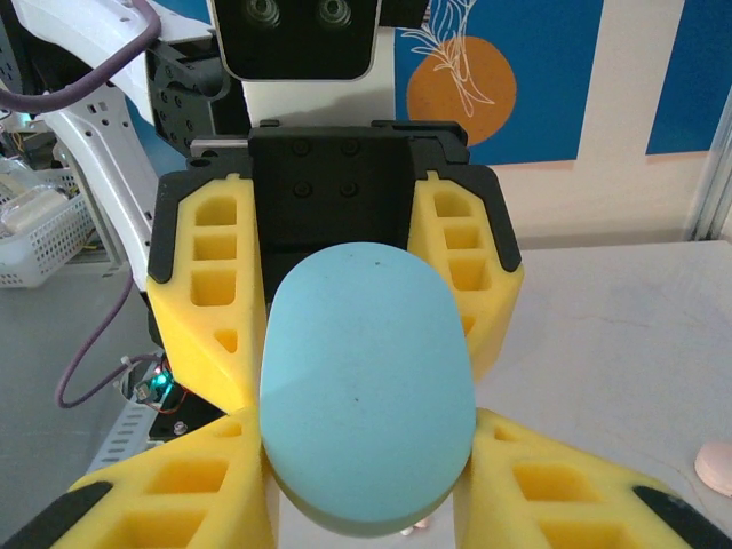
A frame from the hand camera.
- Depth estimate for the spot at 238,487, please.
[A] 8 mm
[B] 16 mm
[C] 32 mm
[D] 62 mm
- [D] 62 mm
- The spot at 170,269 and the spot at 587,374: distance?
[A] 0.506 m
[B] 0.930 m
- [A] 0.506 m
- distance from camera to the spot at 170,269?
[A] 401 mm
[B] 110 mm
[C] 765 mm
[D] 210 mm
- [B] 110 mm
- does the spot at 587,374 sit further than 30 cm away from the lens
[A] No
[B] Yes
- [B] Yes
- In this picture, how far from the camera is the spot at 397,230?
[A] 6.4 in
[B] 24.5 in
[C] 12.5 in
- [A] 6.4 in
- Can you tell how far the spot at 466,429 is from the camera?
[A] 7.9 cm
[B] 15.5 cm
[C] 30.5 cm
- [A] 7.9 cm
